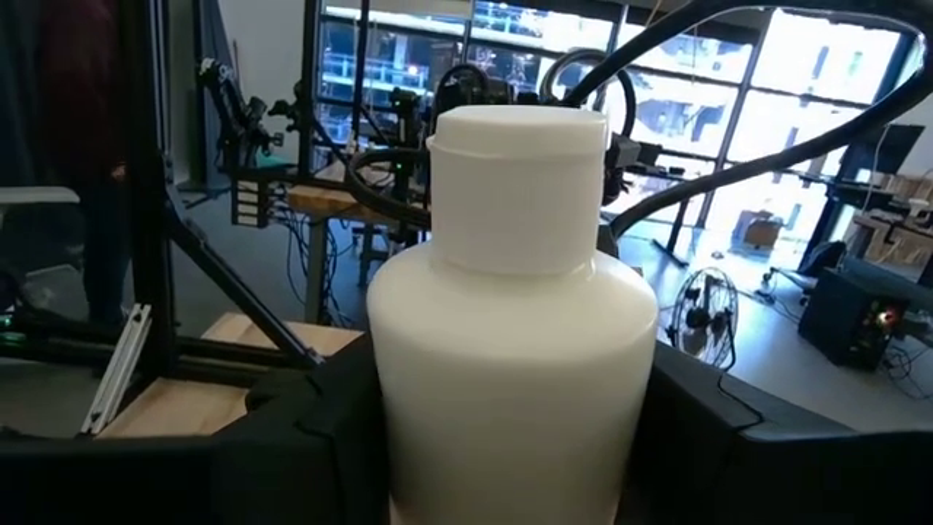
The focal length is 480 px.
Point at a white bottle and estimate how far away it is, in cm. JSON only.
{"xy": [513, 315], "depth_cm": 6.4}
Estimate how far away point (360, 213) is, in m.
1.61
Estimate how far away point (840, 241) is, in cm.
346.8
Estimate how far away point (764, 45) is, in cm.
435.2
